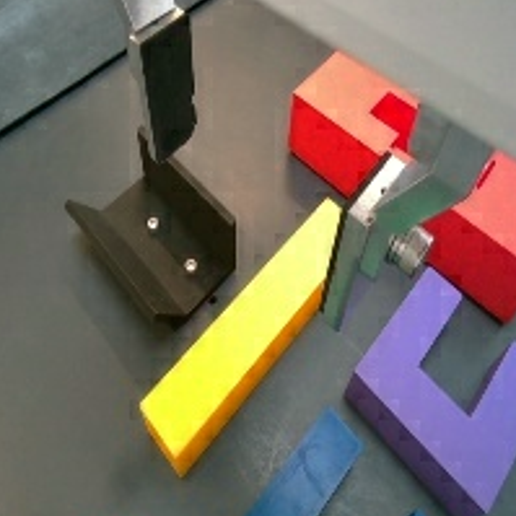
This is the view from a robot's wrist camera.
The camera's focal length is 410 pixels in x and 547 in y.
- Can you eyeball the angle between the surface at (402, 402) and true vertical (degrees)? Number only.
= 89
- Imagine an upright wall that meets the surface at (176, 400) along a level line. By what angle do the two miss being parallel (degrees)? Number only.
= 89
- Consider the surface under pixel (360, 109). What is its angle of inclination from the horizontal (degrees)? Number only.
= 0
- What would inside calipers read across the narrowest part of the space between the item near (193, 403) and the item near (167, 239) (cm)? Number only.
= 3
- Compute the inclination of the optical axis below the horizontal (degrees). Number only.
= 51
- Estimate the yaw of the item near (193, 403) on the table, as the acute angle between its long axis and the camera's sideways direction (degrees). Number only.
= 47
